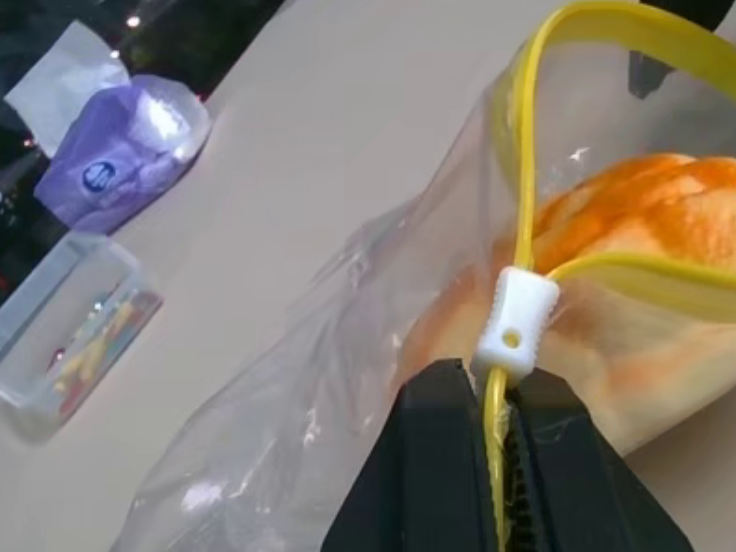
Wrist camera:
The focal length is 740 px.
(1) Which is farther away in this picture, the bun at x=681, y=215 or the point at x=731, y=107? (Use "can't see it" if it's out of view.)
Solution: The point at x=731, y=107.
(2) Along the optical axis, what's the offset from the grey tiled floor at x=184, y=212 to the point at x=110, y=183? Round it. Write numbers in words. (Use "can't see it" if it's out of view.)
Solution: can't see it
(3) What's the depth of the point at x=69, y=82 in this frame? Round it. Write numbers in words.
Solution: Fifty-six centimetres.
